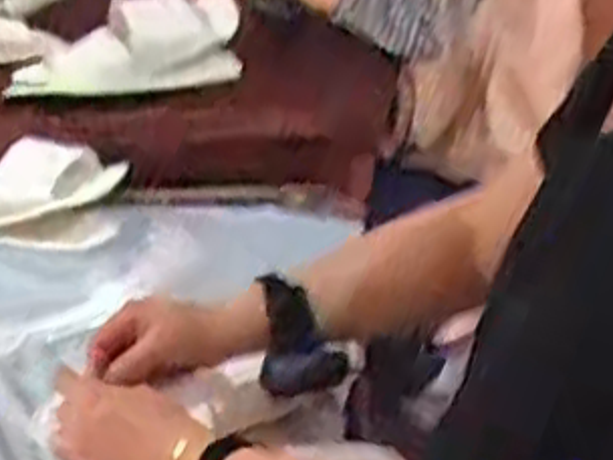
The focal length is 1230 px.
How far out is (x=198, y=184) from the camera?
1.349m

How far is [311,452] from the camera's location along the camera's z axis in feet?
3.007

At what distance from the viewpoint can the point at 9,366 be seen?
101.4cm

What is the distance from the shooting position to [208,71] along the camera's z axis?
1281mm

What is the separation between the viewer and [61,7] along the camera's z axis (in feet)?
5.029

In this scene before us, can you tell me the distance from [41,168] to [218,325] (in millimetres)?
374

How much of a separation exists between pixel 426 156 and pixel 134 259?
1.451 feet

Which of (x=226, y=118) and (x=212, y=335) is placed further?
(x=226, y=118)

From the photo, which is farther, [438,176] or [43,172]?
[438,176]

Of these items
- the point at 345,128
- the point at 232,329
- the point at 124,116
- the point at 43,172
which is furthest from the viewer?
the point at 345,128

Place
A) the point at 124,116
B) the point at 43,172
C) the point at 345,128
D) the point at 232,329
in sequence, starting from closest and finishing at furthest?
the point at 232,329 → the point at 43,172 → the point at 124,116 → the point at 345,128

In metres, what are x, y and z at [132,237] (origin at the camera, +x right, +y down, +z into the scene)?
(-0.173, 0.007, 1.215)

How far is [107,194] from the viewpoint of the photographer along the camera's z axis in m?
1.181

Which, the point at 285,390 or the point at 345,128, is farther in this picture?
the point at 345,128

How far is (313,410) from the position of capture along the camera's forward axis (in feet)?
3.091

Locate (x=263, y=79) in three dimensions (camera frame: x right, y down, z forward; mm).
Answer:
(-50, -171, 1422)

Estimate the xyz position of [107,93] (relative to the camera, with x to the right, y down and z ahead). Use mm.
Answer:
(-207, -142, 1283)

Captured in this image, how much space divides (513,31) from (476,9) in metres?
0.090

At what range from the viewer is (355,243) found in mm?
1185

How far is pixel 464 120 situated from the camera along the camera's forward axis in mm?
1469

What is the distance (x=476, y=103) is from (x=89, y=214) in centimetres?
48.3

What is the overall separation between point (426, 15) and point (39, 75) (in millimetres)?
459

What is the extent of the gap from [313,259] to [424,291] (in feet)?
0.543
